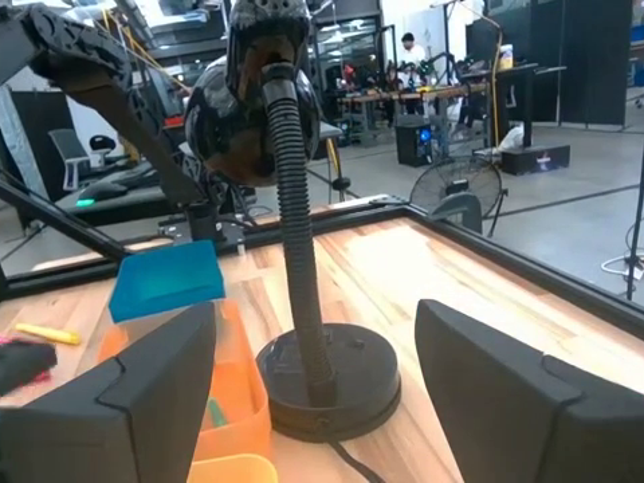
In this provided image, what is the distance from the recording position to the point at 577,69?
180.94 inches

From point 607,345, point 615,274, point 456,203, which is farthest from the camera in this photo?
point 615,274

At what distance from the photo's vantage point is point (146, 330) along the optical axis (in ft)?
1.344

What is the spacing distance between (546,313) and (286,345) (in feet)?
0.902

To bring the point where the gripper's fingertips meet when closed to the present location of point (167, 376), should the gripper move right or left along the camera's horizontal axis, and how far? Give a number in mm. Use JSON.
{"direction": "left", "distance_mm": 24}

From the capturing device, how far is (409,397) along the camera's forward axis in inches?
14.56

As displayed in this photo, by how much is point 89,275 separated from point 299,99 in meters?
0.566

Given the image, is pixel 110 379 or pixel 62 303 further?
pixel 62 303

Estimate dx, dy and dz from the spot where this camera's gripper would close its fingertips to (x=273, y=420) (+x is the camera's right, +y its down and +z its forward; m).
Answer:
(-0.039, 0.124, 0.234)

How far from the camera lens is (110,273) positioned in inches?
28.00

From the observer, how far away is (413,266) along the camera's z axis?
621 millimetres

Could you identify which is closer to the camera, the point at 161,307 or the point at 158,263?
the point at 161,307

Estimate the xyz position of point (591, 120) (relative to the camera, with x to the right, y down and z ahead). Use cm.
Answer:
(272.8, -123.9, 471.9)

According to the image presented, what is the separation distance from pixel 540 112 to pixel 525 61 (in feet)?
2.195

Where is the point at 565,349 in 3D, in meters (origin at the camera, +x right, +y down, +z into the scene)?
(0.219, 0.098, 0.414)

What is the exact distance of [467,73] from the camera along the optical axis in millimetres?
4563

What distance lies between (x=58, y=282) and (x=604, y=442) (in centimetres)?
79.6

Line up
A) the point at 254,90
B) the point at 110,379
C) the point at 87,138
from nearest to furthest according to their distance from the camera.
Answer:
1. the point at 110,379
2. the point at 254,90
3. the point at 87,138

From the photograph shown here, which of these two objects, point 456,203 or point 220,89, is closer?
point 220,89

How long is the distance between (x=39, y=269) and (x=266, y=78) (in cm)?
67.9

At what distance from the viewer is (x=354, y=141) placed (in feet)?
17.886

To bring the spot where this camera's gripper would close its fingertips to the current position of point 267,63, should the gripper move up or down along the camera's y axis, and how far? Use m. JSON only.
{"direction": "up", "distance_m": 0.144}

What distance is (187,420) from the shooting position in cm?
7.9

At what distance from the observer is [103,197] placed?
1.065 m

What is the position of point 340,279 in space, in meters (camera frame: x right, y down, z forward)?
(0.023, 0.053, 0.604)

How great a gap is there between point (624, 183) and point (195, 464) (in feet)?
13.457

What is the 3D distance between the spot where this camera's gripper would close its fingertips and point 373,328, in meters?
0.381
